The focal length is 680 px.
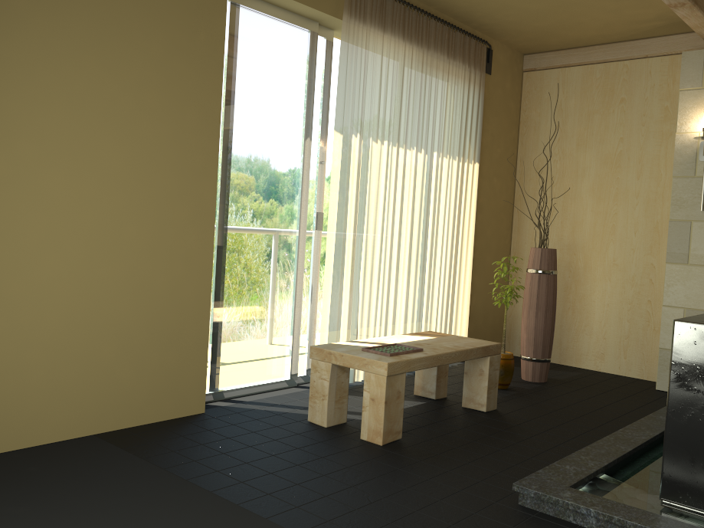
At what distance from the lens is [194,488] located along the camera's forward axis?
8.51 ft

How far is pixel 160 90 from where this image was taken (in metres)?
3.26

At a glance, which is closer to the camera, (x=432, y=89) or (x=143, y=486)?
(x=143, y=486)

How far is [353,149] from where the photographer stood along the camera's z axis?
170 inches

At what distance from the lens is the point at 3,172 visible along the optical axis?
274 centimetres

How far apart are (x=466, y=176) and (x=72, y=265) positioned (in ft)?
10.7

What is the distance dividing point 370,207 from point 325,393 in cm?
145

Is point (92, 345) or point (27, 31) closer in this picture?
point (27, 31)

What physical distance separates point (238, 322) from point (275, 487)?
1.47 metres

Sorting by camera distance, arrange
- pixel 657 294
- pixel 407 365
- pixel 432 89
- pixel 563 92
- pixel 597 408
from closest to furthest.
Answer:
pixel 407 365 < pixel 597 408 < pixel 432 89 < pixel 657 294 < pixel 563 92

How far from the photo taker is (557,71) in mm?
5790

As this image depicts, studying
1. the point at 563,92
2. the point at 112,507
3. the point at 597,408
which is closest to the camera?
the point at 112,507

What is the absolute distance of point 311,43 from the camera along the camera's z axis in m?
4.23

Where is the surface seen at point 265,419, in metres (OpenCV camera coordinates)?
(-0.45, 0.82, 3.57)

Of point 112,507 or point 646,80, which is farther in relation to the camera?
point 646,80

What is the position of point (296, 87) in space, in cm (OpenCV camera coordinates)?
(-35, -109, 417)

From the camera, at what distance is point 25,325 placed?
113 inches

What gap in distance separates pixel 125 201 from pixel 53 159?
384mm

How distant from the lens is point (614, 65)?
5475 millimetres

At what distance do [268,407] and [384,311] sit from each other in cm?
120

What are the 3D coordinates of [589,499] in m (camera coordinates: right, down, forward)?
(0.88, 0.87, 2.54)

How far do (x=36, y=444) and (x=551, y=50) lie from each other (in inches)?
195

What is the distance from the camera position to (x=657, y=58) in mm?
5264
